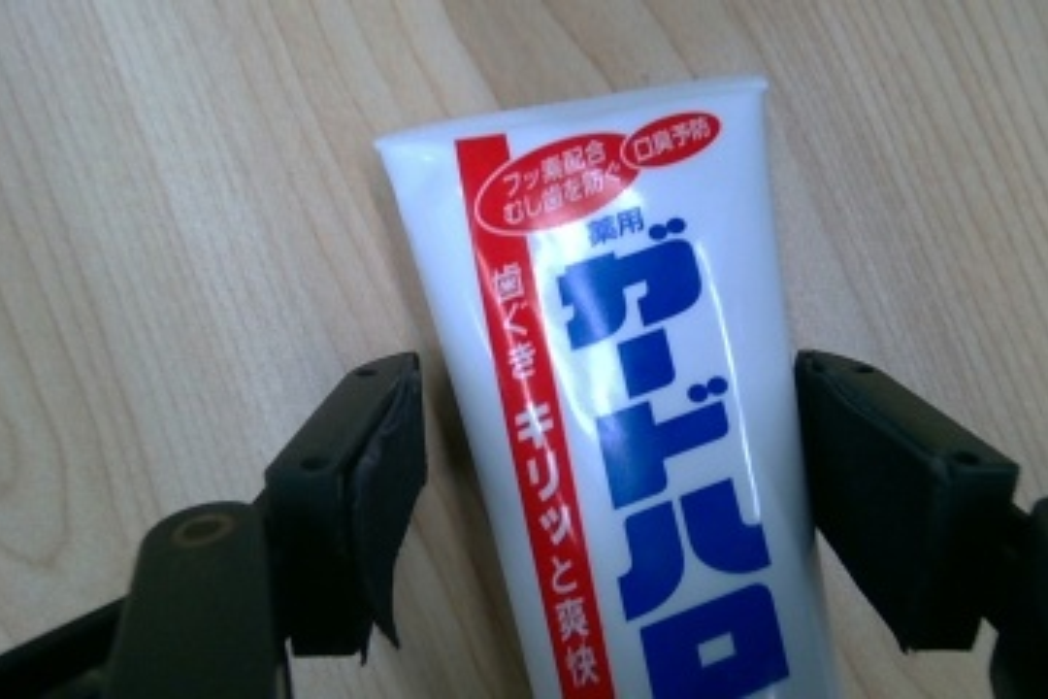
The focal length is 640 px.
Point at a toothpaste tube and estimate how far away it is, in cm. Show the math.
Location: (586, 208)
Endpoints: (468, 424), (792, 385)
Apparent size = √((792 − 468)² + (424 − 385)²) = 326 px
Physical size ≈ 4.2 cm
Distance from the camera = focal length × physical size / apparent size = 640 × 4.2 / 326 = 8.2 cm
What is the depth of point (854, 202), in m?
0.11
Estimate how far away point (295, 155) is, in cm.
10.5
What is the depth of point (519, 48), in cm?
10.8
